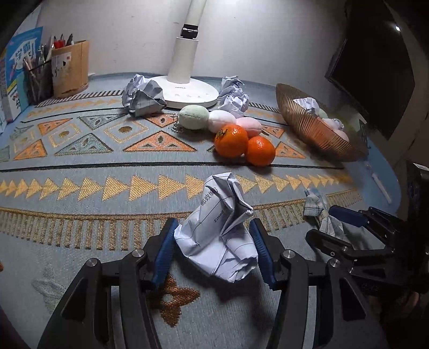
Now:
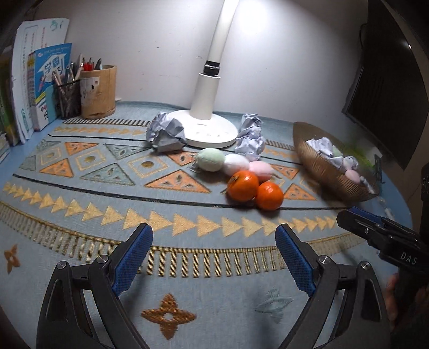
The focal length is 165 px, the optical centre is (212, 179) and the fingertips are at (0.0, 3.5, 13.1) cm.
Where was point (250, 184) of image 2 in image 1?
[240, 137]
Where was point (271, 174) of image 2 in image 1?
[260, 130]
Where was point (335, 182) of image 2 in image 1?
[324, 141]
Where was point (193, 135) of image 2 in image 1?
[172, 96]
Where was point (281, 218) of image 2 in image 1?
[274, 175]
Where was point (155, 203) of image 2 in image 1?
[137, 167]
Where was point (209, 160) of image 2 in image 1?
[192, 116]
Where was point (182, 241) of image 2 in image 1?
[170, 205]
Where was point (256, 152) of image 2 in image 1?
[241, 109]
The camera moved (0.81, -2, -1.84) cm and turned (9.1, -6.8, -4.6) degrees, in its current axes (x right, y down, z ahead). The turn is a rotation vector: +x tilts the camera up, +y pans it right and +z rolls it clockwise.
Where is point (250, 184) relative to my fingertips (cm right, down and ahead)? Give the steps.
Match in image 1: (240, 137)
Lens distortion: small
Without the rotation = (240, 137) rotated by (-9.1, 6.8, 4.6) degrees = (262, 166)
Parallax in y = 166 - 184 = -18 px
Pixels from centre = 166 - 179 = -13 px
Depth = (focal length * move down - pixels from centre * move ahead) / parallax = (165 * (-2) - (-13) * (-1.84)) / (-18) = (-330 - 23.92) / (-18) = -353.92 / (-18) = 19.7 cm
Right of the camera = (x - centre x) * depth / focal length = (250 - 212) * 19.7 / 165 = 4.5 cm
Down from the camera = (y - centre y) * depth / focal length = (184 - 179) * 19.7 / 165 = 0.6 cm
From the fingertips = (right, down, depth) - fingertips = (4.5, 0.6, 19.7) - (0.0, 3.5, 13.1) = (4.5, -2.9, 6.6) cm
Would closing now pinch that exact spot? no
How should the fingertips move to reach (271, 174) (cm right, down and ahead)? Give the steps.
Match in image 1: (260, 130)
Lens distortion: too large to triangulate
Depth ~ 23.0 cm
Right of the camera ~ 8.6 cm
Down from the camera ~ -0.7 cm
From the fingertips = (right, down, depth) - fingertips = (8.6, -0.7, 23.0) - (0.0, 3.5, 13.1) = (8.6, -4.2, 9.9) cm
Would closing now pinch that exact spot? no
